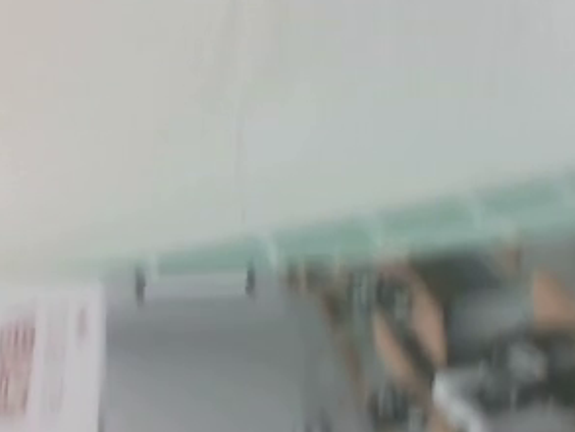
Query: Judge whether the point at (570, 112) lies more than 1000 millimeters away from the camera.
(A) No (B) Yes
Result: A
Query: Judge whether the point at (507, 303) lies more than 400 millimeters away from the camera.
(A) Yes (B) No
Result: A
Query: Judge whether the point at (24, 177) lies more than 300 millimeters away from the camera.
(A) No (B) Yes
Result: B
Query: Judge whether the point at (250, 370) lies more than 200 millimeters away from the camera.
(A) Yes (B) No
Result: A
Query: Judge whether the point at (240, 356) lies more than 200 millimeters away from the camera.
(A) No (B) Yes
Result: B
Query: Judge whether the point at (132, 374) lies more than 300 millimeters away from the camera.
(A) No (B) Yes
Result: B
